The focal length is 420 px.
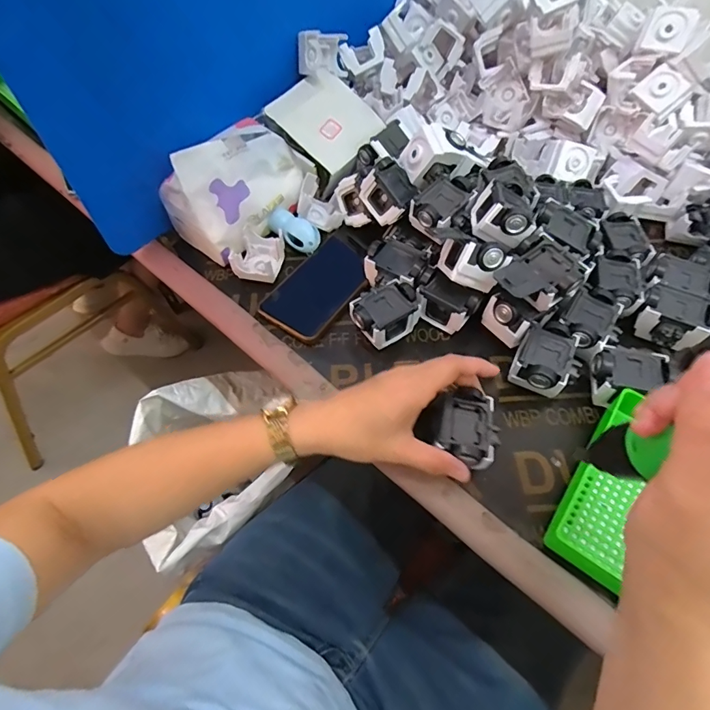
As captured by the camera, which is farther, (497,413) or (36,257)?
(36,257)

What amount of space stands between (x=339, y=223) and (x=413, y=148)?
4.61 inches

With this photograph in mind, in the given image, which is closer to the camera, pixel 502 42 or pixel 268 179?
pixel 268 179

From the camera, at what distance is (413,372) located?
0.333 metres

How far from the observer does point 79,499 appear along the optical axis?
30.4 cm

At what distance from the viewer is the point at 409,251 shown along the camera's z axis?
17.50 inches

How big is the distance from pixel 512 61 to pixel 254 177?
350mm

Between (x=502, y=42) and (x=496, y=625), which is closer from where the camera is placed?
(x=496, y=625)

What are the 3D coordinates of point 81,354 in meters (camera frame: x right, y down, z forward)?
(-0.753, -0.001, 1.167)

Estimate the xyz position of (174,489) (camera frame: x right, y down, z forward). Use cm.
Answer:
(-13.7, 10.3, 32.3)

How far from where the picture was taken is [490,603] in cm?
45.8

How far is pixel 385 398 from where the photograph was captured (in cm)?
32.2

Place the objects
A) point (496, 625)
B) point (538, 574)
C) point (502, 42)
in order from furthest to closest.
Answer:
point (502, 42) > point (496, 625) > point (538, 574)

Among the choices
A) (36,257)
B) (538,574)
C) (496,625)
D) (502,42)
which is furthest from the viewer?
(36,257)

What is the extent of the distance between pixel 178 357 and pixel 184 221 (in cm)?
90.9

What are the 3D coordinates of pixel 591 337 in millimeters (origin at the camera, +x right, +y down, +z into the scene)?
(213, -15, 380)

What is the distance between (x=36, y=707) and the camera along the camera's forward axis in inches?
8.98

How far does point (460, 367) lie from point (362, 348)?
5.00 inches

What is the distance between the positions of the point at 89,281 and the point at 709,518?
3.504 ft

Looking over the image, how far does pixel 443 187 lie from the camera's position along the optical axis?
1.422ft

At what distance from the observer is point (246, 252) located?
48.3cm

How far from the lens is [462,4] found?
21.87 inches

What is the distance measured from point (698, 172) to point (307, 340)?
19.35 inches
